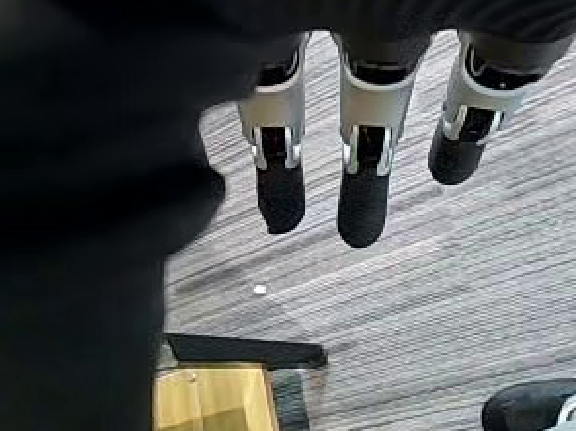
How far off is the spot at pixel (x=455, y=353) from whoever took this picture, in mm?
Close to 576 mm.
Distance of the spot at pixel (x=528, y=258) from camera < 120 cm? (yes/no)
yes
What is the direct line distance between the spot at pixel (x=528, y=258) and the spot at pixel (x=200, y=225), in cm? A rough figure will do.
~55 cm
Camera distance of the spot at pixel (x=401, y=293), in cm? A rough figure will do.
Its depth is about 62 cm.
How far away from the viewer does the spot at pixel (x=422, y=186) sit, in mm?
The depth is 631 mm.
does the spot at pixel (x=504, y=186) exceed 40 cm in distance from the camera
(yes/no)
yes
